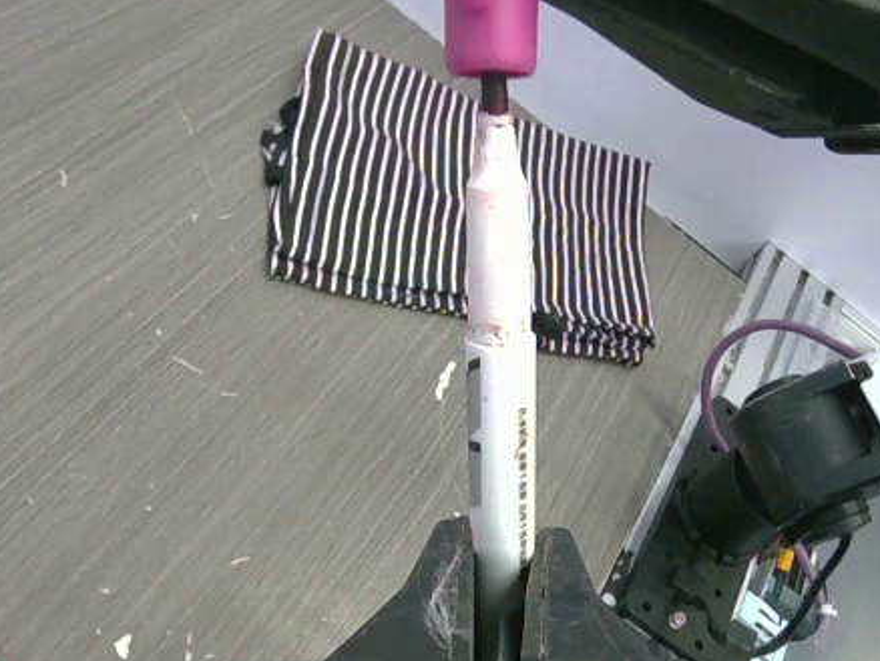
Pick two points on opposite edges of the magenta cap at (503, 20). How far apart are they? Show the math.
Actual span ≈ 1.0 cm
Edges: (447, 20), (537, 20)
Span in pixels = 537 − 447 = 90 px
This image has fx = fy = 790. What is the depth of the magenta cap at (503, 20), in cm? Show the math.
Depth = focal length × actual span ÷ span in pixels = 790 × 1.0 ÷ 90 = 8.8 cm
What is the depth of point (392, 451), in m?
0.455
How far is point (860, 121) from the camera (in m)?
0.126
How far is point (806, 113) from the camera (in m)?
0.126
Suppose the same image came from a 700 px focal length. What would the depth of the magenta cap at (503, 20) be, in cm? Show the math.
Depth = focal length × actual span ÷ span in pixels = 700 × 1.0 ÷ 90 = 7.8 cm
